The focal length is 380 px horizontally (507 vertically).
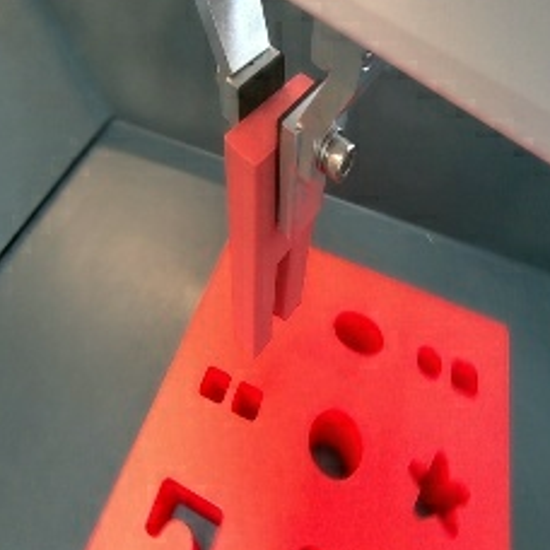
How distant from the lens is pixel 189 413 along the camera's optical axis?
0.254 meters

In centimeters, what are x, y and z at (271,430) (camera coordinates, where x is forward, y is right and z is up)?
(25.2, -0.3, -7.8)

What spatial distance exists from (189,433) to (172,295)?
5.24 inches

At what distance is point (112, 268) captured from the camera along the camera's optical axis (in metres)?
0.368

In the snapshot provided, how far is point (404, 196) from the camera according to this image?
1.322 feet

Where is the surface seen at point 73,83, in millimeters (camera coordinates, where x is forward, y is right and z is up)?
(443, -246, 176)

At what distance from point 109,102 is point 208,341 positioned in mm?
319

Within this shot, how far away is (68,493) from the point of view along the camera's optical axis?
27.1 centimetres

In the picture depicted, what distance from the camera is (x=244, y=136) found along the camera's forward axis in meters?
0.120

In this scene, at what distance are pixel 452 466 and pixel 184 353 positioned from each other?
7.46 inches

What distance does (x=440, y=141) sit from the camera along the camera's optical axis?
0.366 meters

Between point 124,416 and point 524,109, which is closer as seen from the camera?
point 524,109

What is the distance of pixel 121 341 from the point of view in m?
0.332

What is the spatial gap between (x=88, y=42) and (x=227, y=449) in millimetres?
398

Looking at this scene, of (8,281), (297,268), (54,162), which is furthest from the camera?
(54,162)

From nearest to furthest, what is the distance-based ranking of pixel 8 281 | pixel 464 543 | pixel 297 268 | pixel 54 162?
pixel 297 268, pixel 464 543, pixel 8 281, pixel 54 162

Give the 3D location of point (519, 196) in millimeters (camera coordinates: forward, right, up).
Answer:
(365, 232, 56)

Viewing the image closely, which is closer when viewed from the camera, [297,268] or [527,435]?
[297,268]

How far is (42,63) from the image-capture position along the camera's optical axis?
1.373 feet

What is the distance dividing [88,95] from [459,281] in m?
0.457

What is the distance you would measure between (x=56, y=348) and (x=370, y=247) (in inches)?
12.23

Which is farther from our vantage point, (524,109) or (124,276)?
(124,276)

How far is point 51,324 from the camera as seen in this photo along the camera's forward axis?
33.5cm
